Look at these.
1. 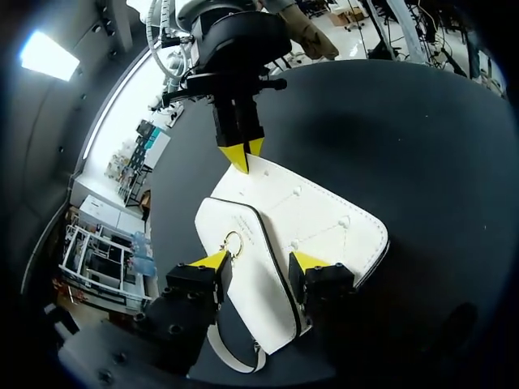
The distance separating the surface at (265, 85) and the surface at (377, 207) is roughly 0.181 m.
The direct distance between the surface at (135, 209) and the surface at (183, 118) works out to 4.525 m.
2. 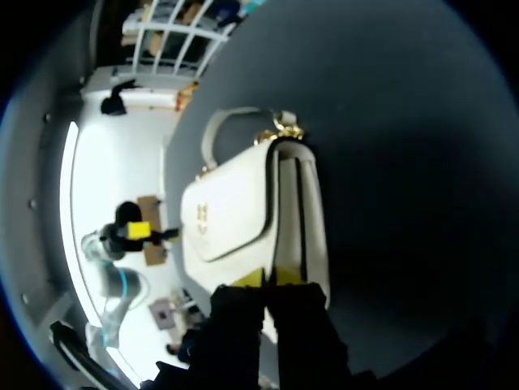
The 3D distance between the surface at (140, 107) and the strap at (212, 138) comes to 3.125 m.
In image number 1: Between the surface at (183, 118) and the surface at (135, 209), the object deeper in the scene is the surface at (135, 209).
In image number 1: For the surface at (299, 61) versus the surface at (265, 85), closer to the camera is the surface at (265, 85).
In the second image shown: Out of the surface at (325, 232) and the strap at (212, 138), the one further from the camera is the strap at (212, 138).
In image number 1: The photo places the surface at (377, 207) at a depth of 0.132 m.
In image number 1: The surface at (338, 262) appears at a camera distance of 0.093 m.
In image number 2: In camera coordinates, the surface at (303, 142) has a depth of 0.116 m.
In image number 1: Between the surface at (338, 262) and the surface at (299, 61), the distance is 2.960 m.
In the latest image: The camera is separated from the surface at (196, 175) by 0.346 m.
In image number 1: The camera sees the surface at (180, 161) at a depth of 0.648 m.
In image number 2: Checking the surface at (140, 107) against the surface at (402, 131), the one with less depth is the surface at (402, 131).
